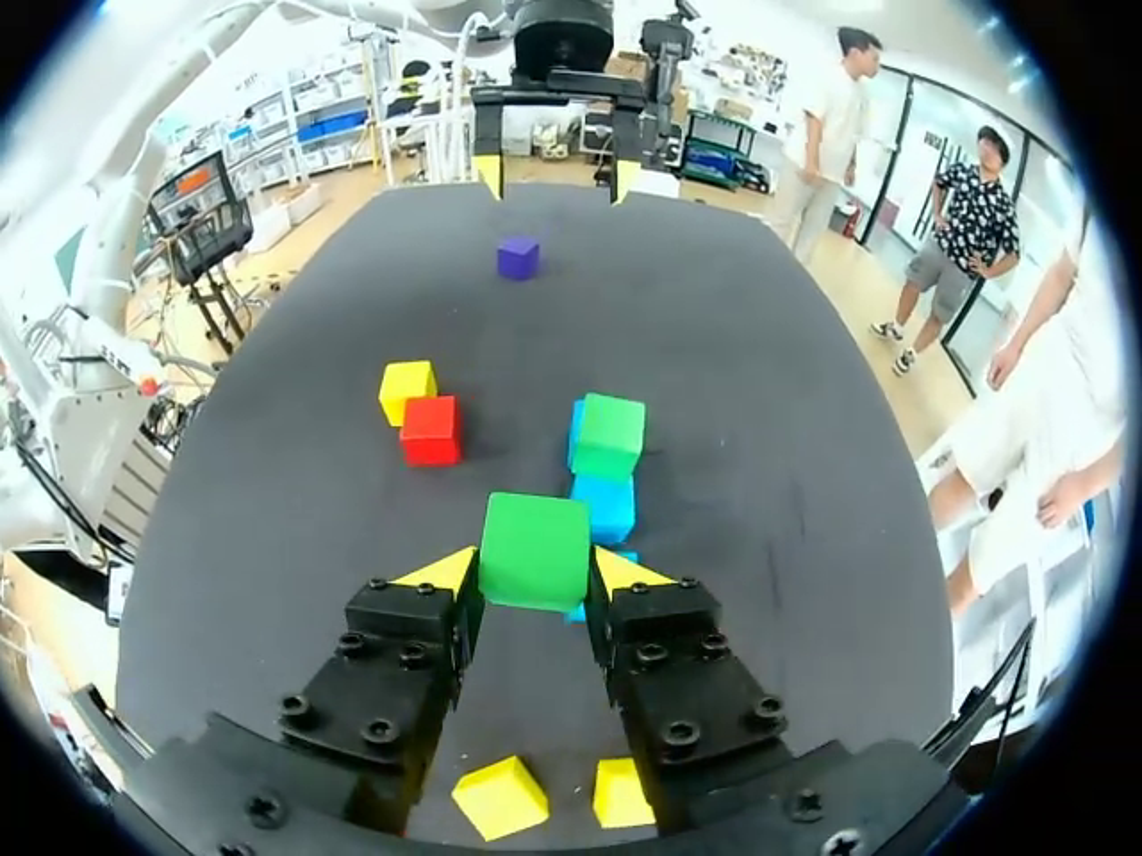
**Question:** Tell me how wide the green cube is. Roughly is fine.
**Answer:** Around 3 cm.

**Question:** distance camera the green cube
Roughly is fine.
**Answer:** Around 9 cm.

